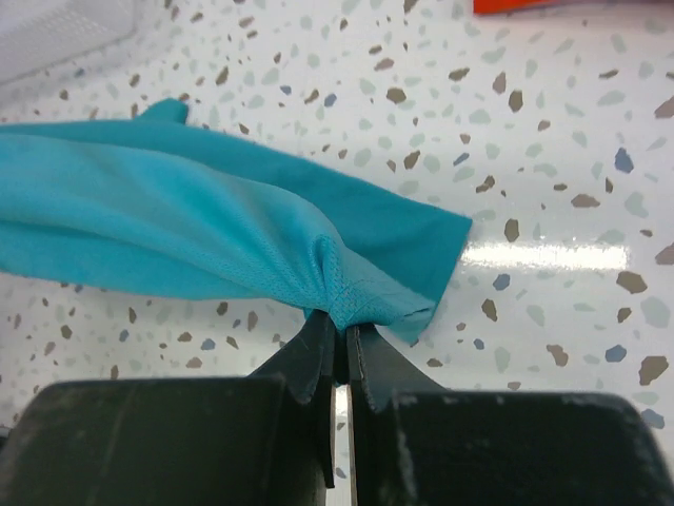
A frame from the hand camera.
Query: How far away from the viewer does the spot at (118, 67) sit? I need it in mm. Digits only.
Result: 551
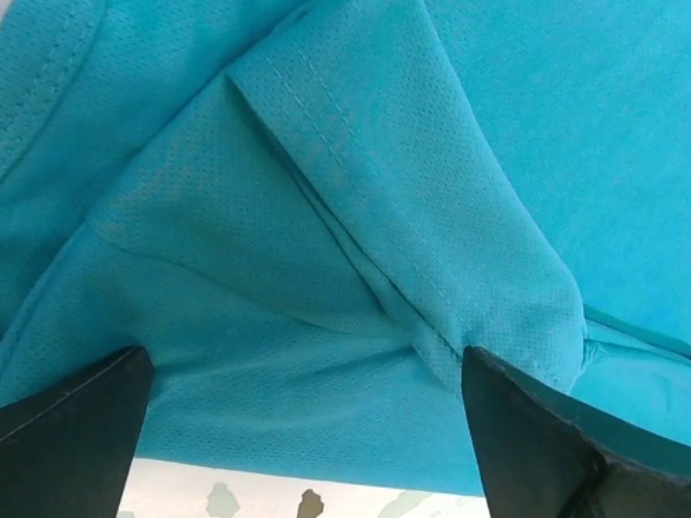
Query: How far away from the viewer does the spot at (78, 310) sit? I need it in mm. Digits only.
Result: 130
